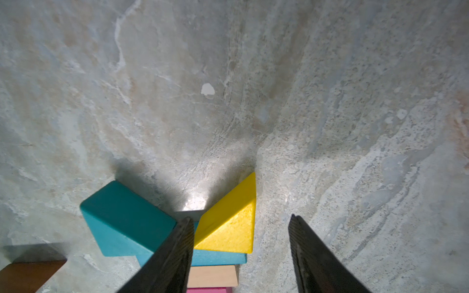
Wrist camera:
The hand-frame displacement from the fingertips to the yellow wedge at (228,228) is 0.6 cm to the left, 0.0 cm up and 0.6 cm forward.
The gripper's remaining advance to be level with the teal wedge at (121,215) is 1.5 cm.
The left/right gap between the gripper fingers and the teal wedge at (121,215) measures 7.8 cm to the left.
